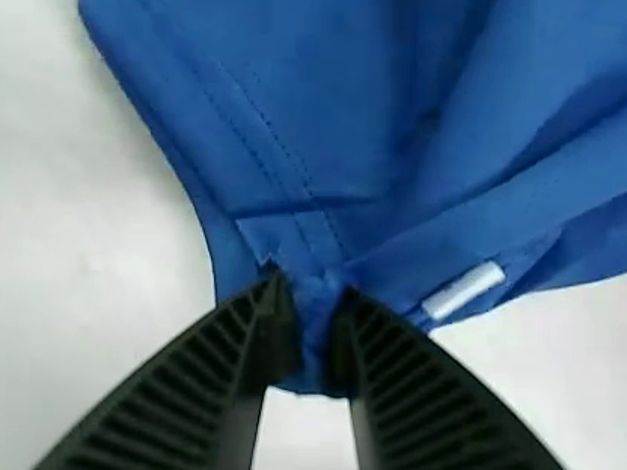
Query: How far does the surface at column 0, row 9 lie from the point of view of this shot? (Unit: cm)
Result: approximately 18.2 cm
Query: What is the distance between the camera and the surface at column 520, row 226? (Unit: cm)
Result: approximately 16.6 cm
Query: What depth does the camera see the surface at column 107, row 326 at? (Unit: cm)
Result: approximately 22.0 cm
Query: Does the surface at column 398, row 335 lie beyond 6 cm of the camera?
Result: yes
Query: Could you estimate how far the surface at column 445, row 15 is from the camera? (Unit: cm)
Result: approximately 16.4 cm
Query: What's the range from the camera to the surface at column 56, row 371? (Unit: cm)
Result: approximately 22.8 cm
Query: How far away from the viewer does the surface at column 321, row 130 sit? (Unit: cm)
Result: approximately 17.7 cm
